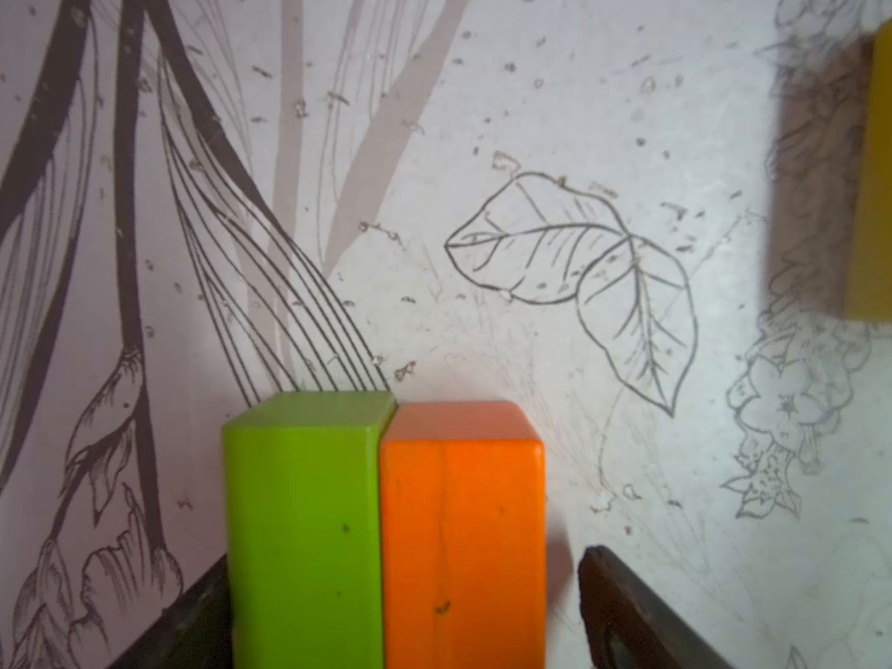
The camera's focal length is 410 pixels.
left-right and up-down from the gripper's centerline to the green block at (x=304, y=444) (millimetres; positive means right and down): (-22, -38)
